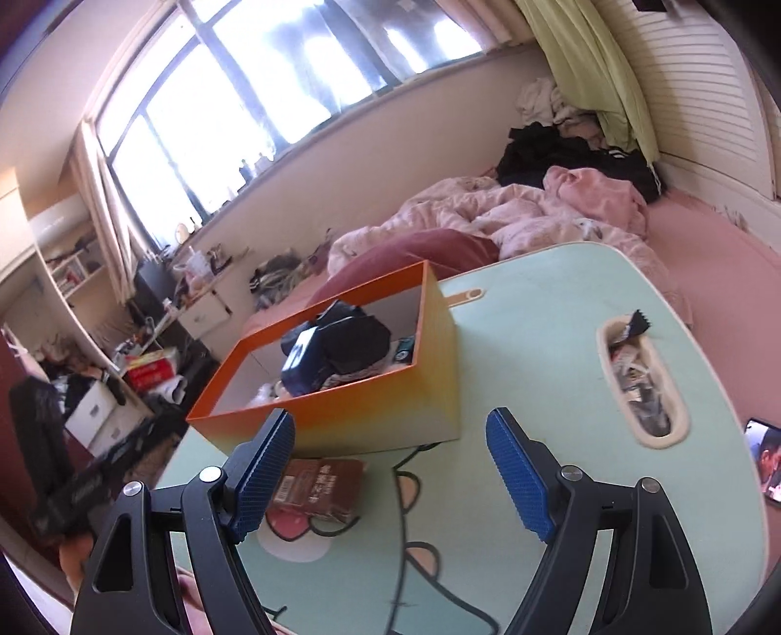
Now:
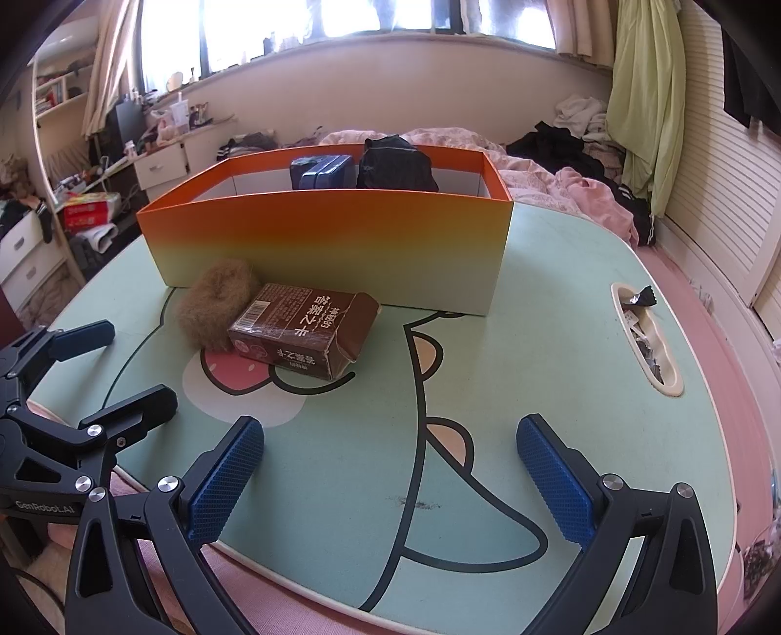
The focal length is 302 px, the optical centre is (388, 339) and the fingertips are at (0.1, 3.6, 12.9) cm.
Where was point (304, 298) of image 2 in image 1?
[314, 470]
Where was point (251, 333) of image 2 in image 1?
[285, 503]
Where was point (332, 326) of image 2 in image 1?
[331, 492]
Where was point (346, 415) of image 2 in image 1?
[355, 549]
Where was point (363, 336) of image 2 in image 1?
[355, 493]
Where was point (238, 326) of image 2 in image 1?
[278, 499]
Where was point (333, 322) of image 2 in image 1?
[331, 488]
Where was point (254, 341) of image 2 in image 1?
[290, 507]
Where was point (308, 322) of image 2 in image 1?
[317, 490]
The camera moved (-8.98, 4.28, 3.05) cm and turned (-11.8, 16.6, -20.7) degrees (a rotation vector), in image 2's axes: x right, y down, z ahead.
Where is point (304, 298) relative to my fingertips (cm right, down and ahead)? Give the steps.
In image 1: (314, 470)
Lens distortion: too large to triangulate
Depth ≈ 15.4 cm
Right of the camera = (x − centre x) × depth ÷ focal length = (304 − 388) × 15.4 ÷ 302 = -4.3 cm
Down from the camera = (y − centre y) × depth ÷ focal length = (298 − 339) × 15.4 ÷ 302 = -2.1 cm
From the fingertips = (right, down, depth) − fingertips = (-4.3, -2.1, 15.4) − (0.1, 3.6, 12.9) = (-4.4, -5.7, 2.5) cm
Would the fingertips close on that exact spot? no
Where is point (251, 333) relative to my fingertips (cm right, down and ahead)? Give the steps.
In image 1: (285, 503)
Lens distortion: too large to triangulate
Depth ≈ 14.1 cm
Right of the camera ≈ -7.0 cm
Down from the camera ≈ -0.3 cm
From the fingertips = (right, down, depth) − fingertips = (-7.0, -0.3, 14.1) − (0.1, 3.6, 12.9) = (-7.1, -3.9, 1.2) cm
Would the fingertips close on that exact spot? no
